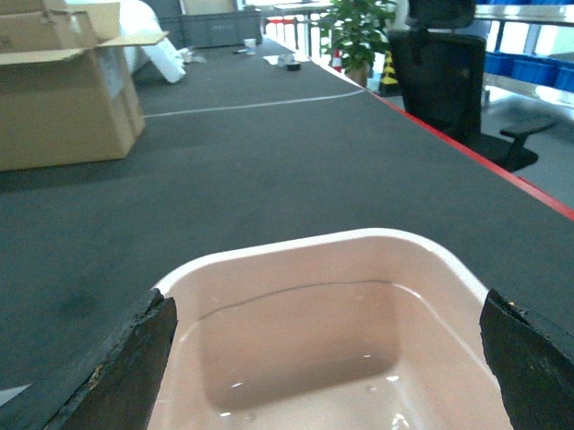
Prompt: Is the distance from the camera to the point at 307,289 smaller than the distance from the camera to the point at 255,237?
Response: yes

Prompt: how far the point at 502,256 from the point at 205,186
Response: about 53.5 centimetres

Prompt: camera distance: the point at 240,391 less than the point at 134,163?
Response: yes

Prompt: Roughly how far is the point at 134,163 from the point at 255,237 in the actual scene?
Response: about 44.5 centimetres

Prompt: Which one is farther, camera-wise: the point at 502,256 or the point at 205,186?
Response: the point at 205,186

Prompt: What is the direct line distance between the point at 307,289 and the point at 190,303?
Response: about 9.6 centimetres

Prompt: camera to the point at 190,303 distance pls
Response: about 28.5 centimetres

